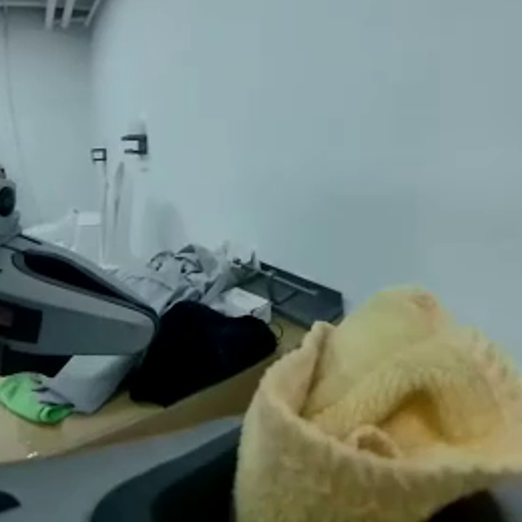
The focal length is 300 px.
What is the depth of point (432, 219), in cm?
46.7
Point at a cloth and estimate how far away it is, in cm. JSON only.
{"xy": [199, 348], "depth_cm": 43.1}
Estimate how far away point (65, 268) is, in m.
0.163
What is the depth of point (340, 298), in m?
0.641
